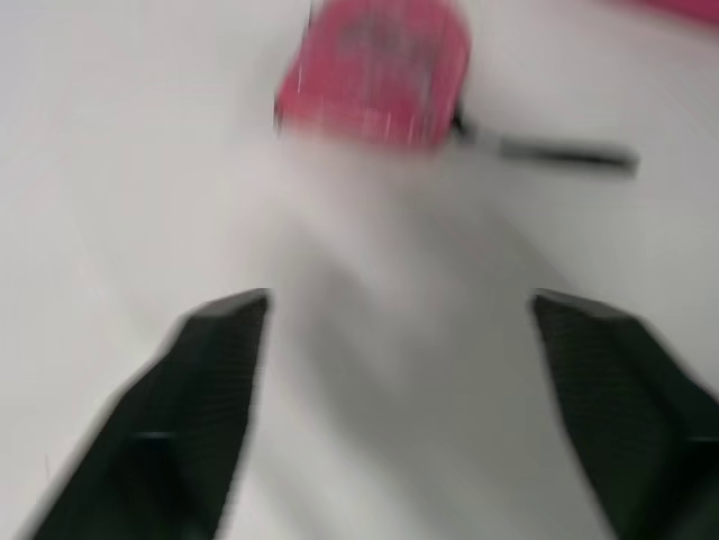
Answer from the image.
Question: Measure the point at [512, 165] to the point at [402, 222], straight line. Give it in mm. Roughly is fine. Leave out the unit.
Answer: 42

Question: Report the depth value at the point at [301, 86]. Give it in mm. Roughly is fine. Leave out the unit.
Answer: 147

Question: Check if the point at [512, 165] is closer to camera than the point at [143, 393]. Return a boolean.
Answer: false

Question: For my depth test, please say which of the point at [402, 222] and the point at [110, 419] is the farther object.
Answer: point at [402, 222]

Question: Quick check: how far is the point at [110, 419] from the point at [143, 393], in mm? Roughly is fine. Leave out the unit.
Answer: 5

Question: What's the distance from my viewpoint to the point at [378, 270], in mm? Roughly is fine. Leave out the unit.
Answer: 145

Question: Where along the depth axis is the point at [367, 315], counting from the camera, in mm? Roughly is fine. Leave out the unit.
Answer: 141

